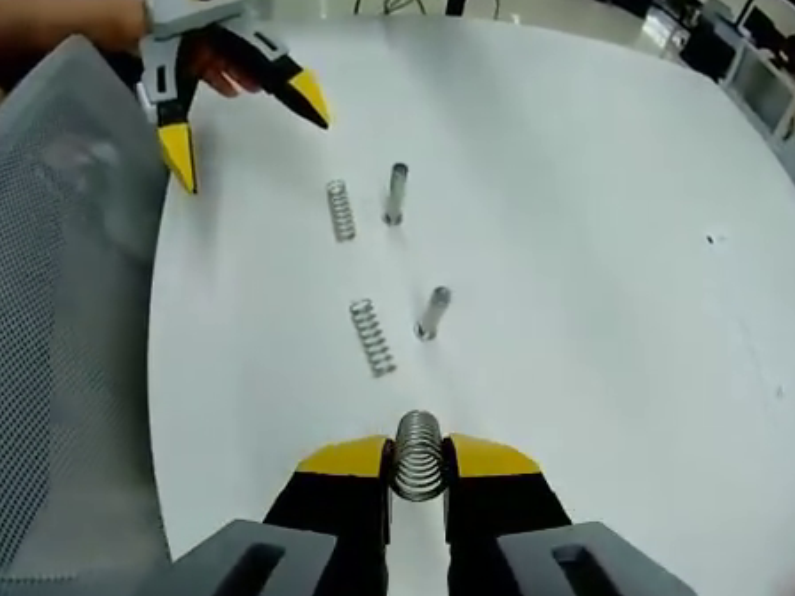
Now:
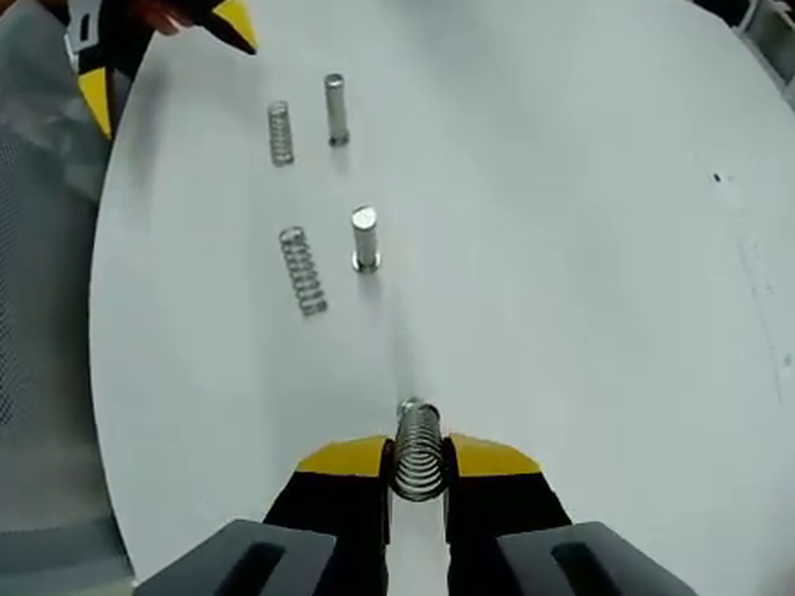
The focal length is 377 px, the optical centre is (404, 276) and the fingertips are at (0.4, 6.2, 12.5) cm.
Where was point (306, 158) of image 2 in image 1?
[365, 235]
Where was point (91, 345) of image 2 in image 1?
[148, 395]
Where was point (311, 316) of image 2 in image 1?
[382, 376]
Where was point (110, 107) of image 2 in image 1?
[192, 164]
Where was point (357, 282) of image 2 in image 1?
[420, 348]
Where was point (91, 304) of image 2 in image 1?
[151, 357]
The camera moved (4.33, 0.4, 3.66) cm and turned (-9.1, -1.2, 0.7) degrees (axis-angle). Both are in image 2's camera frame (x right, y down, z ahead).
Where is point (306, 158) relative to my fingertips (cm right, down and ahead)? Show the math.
Match in image 1: (365, 235)
Lens distortion: too large to triangulate
Depth by eye ≈ 24.7 cm
Right of the camera ≈ -6.9 cm
Down from the camera ≈ -8.2 cm
Offset = (right, down, depth) − fingertips = (-6.9, -8.2, 24.7) − (0.4, 6.2, 12.5) = (-7.3, -14.4, 12.2) cm
Would closing now pinch that exact spot? no
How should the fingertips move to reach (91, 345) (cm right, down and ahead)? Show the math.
Match in image 1: (148, 395)
Lens distortion: too large to triangulate
Depth by eye ≈ 18.8 cm
Right of the camera ≈ -21.4 cm
Down from the camera ≈ 4.7 cm
Offset = (right, down, depth) − fingertips = (-21.4, 4.7, 18.8) − (0.4, 6.2, 12.5) = (-21.8, -1.5, 6.3) cm
Would closing now pinch that exact spot? no
